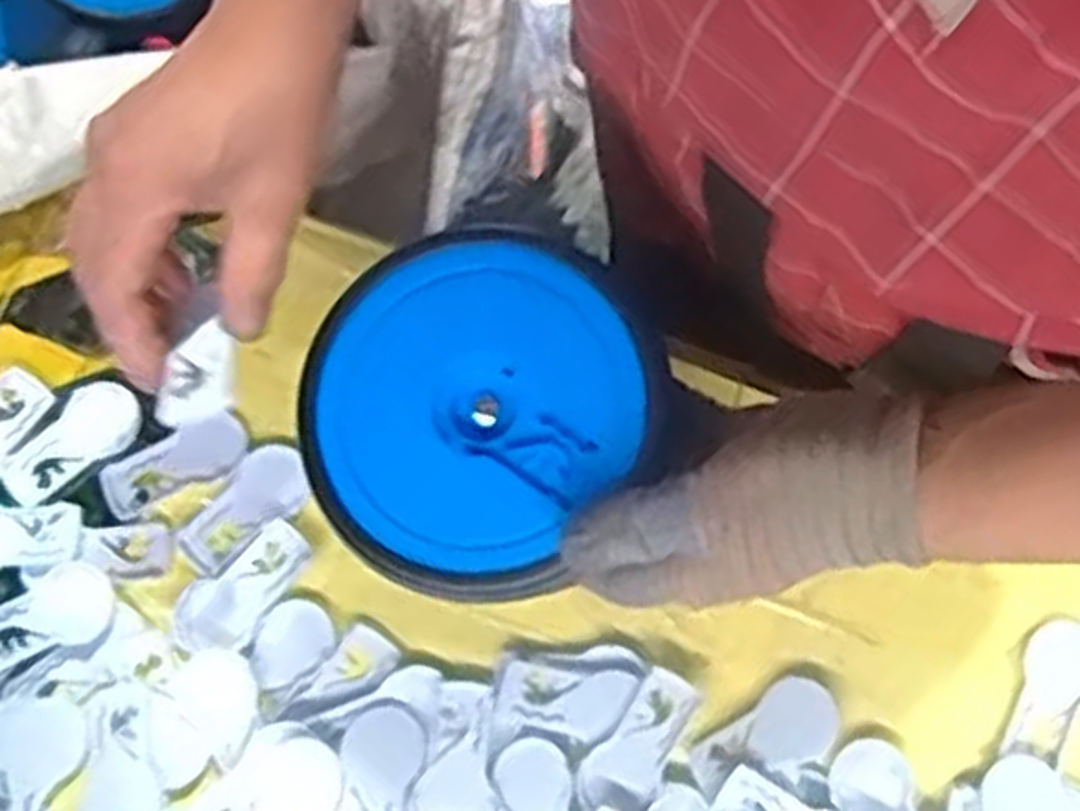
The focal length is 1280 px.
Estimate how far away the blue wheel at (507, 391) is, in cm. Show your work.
Edges: (345, 541), (619, 286)
Physical span ~ 13.6 cm
Span in the image = sqrt((619 - 345)**2 + (541 - 286)**2) = 374 px
Distance from the camera = focal length * physical span / span in the image = 1280 * 13.6 / 374 = 46.5 cm
